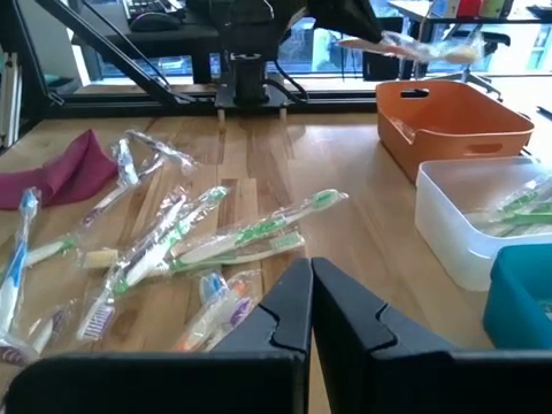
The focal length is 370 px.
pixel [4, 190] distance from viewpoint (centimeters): 43
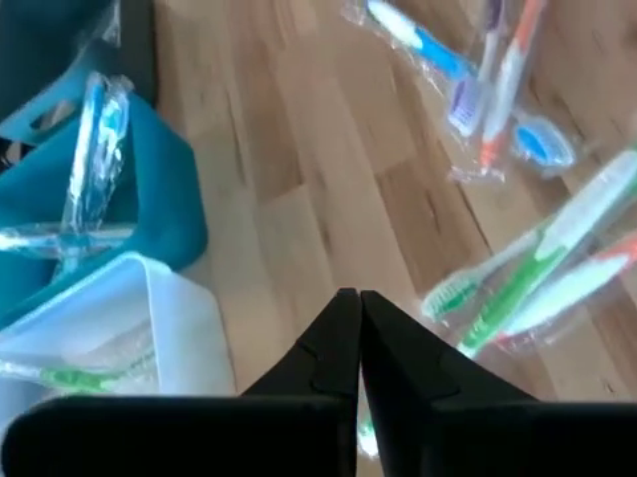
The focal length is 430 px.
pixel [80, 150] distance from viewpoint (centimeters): 31
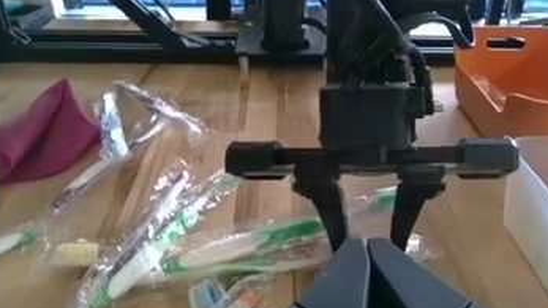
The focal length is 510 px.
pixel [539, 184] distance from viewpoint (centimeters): 31
